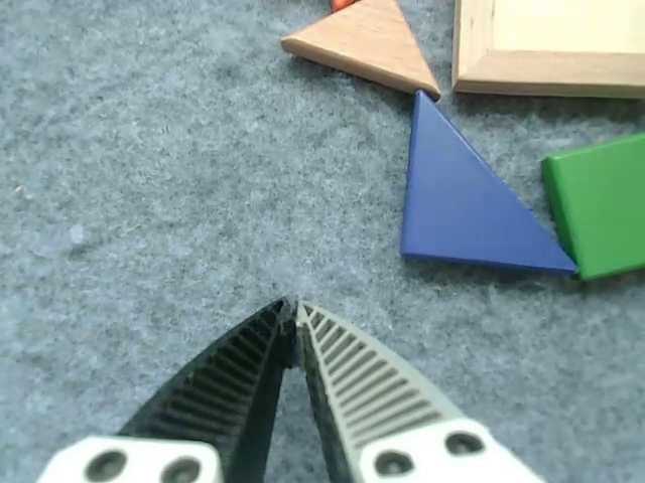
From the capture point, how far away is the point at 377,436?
0.256ft

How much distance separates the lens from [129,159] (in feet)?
0.456

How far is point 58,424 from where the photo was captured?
0.134 metres

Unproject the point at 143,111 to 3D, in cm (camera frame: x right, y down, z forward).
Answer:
(-5.4, -4.0, 14.0)

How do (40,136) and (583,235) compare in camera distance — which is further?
(40,136)

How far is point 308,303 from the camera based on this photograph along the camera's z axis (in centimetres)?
12.3

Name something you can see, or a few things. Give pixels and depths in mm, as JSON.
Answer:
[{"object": "green square", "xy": [606, 200], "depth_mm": 120}, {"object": "dark blue triangle", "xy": [460, 200], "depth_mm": 122}, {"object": "tan triangle", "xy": [362, 45], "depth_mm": 127}]

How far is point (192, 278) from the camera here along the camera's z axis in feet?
0.444

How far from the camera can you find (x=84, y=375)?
0.135 metres

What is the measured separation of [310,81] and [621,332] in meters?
0.114

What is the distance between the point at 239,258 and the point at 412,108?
6.8cm

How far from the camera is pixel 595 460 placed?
12.5 cm

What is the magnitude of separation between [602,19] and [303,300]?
0.375 feet

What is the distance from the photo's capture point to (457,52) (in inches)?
5.02

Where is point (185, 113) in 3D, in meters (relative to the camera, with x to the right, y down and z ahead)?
(-0.041, -0.039, 0.139)

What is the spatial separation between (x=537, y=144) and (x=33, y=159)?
0.151m

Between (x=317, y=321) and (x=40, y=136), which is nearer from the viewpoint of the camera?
(x=317, y=321)
